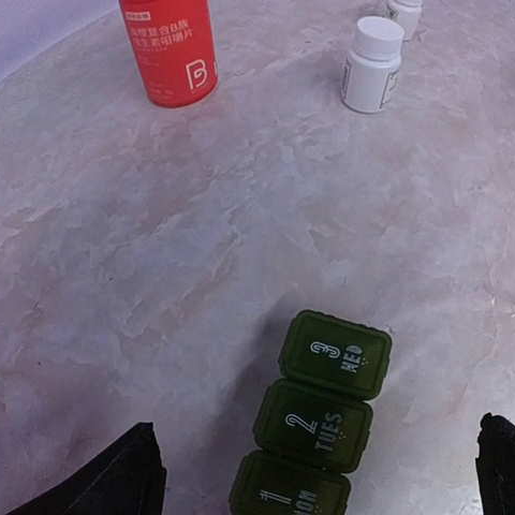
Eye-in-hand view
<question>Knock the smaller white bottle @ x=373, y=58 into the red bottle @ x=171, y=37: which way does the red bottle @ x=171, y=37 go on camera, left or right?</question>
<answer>left</answer>
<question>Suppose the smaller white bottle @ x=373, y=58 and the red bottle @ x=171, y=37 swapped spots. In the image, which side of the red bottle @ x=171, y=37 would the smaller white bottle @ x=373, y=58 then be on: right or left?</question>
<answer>left</answer>
